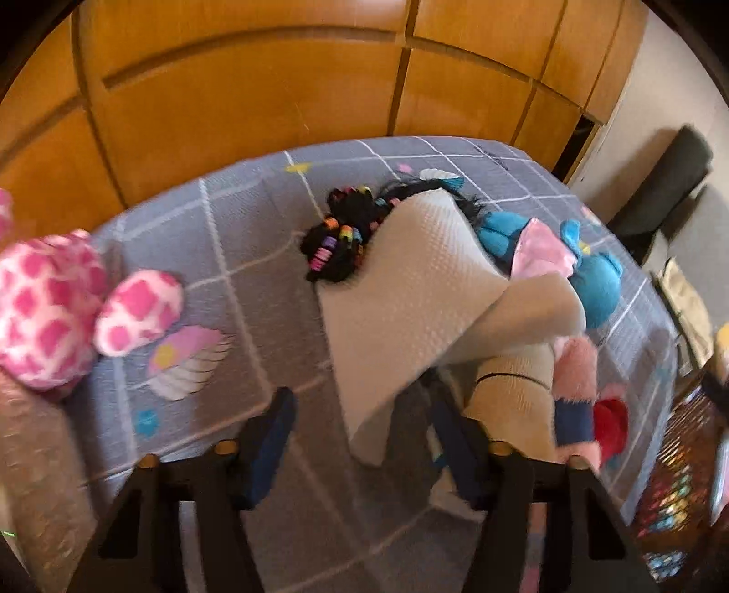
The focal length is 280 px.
farther from viewpoint the spot at column 387, row 480 vs the spot at column 223, row 280: spot at column 223, row 280
range to the spot at column 232, row 242 (cm): 21.1
range to the spot at column 394, row 207 (cm): 19.1
the spot at column 276, row 523 distance to camera (cm): 11.7
the spot at column 232, row 242 ↔ the spot at column 223, row 280 distance (cm): 4.0
closest between the spot at column 513, row 382 and the spot at column 476, row 166: spot at column 513, row 382
